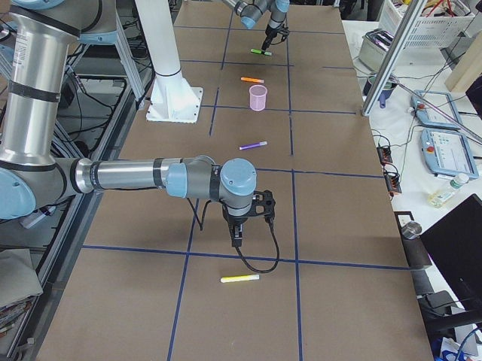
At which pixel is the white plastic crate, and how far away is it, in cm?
(440, 23), 184.4 cm
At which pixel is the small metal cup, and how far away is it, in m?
(411, 230), 1.088 m
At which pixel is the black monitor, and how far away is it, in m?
(453, 244), 0.857 m
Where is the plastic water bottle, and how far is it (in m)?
(445, 191), 1.181 m
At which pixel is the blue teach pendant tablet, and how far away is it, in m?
(434, 111), 1.482 m
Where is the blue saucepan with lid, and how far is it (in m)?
(391, 83), 1.625 m
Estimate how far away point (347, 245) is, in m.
1.042
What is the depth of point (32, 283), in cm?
160.7
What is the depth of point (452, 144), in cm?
146.1
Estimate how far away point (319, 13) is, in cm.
208.8
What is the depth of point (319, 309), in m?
0.917
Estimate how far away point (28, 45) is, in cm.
52.8
